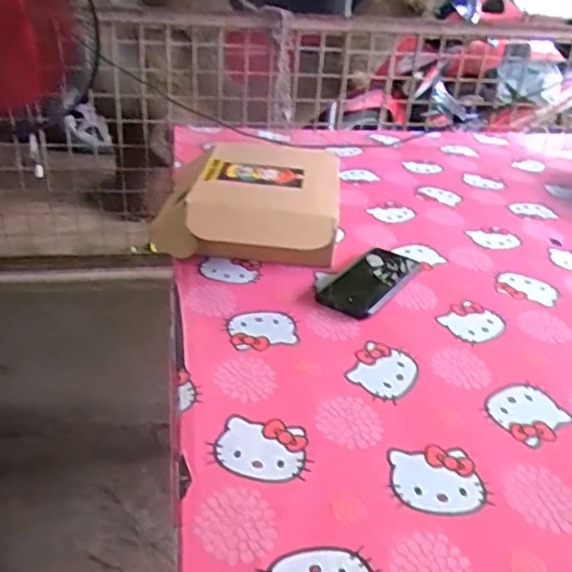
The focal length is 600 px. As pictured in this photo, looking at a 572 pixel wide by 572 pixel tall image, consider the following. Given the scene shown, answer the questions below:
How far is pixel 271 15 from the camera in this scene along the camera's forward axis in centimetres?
122.1

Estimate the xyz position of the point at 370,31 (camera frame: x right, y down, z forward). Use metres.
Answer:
(0.188, -0.564, 1.331)

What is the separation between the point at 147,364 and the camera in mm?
1598

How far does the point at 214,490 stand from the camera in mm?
491

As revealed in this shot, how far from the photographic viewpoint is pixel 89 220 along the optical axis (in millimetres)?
1757

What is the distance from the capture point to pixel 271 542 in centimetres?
45.4

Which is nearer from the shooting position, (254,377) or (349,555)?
(349,555)

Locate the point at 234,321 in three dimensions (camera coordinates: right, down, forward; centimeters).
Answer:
(-6.0, 4.1, 70.3)

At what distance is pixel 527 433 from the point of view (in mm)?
577

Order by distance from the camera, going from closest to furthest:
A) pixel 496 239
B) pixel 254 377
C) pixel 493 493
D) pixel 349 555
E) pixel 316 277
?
1. pixel 349 555
2. pixel 493 493
3. pixel 254 377
4. pixel 316 277
5. pixel 496 239

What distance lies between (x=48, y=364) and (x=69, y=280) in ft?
0.785

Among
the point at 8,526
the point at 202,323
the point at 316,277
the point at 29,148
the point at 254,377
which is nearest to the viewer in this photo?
the point at 254,377

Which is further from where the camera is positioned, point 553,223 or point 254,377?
point 553,223

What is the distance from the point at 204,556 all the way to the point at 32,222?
1384mm

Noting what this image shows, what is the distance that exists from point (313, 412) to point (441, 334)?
21.5 cm

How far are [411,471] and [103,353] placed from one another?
119.8 cm

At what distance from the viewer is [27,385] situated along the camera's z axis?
5.181 feet

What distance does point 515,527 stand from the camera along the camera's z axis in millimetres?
481

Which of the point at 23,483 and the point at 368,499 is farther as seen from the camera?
the point at 23,483

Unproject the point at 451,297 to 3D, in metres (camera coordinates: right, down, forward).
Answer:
(0.214, 0.015, 0.773)

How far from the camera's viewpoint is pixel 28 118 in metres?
1.182

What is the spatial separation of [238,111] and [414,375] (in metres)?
0.967

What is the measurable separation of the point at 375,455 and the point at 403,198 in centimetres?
60.4
